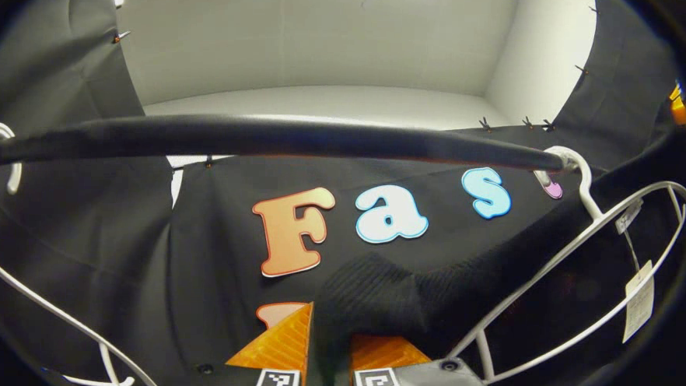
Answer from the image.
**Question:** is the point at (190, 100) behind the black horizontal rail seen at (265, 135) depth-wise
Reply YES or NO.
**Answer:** YES

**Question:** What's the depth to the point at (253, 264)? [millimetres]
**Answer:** about 727 mm

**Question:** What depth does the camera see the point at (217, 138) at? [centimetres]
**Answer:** about 8.9 cm

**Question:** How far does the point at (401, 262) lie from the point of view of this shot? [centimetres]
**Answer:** about 72.7 cm

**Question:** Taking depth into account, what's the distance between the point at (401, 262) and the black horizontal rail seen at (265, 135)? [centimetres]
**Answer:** about 72.1 cm

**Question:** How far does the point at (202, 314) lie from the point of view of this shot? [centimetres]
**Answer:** about 59.2 cm

